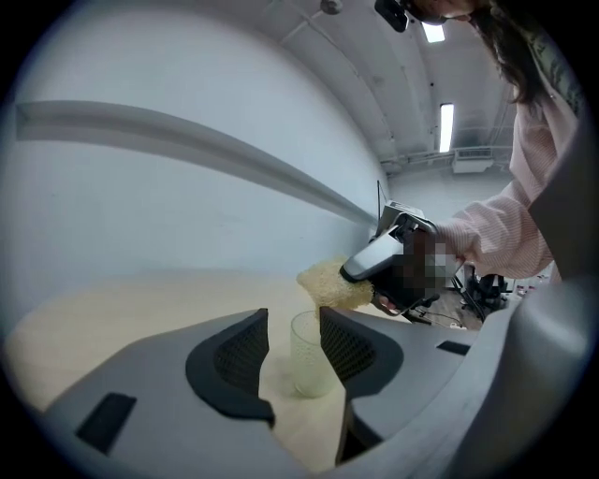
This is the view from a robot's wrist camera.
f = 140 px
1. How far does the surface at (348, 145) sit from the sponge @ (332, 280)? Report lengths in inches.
77.3 in
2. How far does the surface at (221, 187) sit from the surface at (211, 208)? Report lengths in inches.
5.2 in
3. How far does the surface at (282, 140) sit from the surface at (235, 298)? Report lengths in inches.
37.5 in
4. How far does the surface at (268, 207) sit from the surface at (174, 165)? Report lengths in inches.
24.0 in
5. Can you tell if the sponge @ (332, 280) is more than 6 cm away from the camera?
yes
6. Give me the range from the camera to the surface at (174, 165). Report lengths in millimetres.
I'd say 527 mm.
